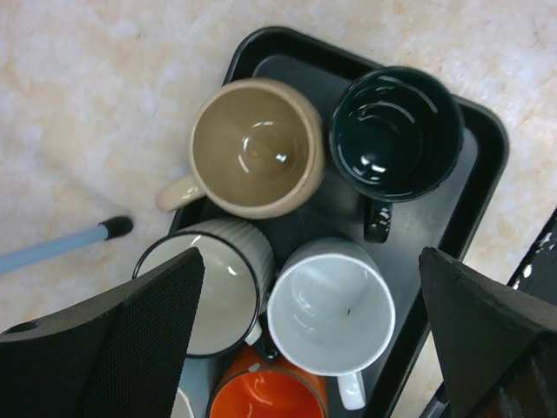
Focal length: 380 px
1. i need the depth for the beige mug at [256, 146]
Answer in cm.
29.3
2. What distance separates the plain white mug at [331, 305] from point [466, 223] in cm?
13.9
3. What is the distance between the camera and the orange mug at [266, 396] in cm?
30.1
4. What distance is there between the orange mug at [266, 396] and the beige mug at [256, 146] in cm?
19.8
5. Quick one: depth of point [522, 171] in cm?
31.1
6. Is it the case that point [265, 391] is closer to the camera than point [40, 322]?
no
